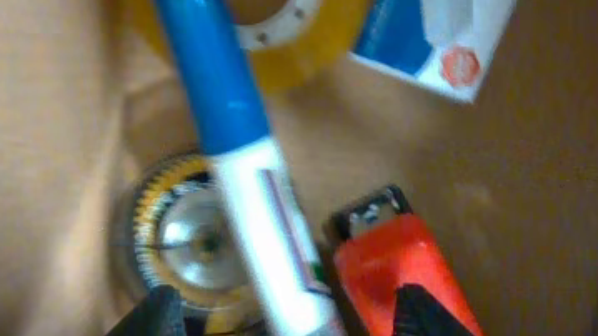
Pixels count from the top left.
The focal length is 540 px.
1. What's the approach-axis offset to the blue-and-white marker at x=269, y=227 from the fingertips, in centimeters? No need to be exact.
Something like 2 centimeters.
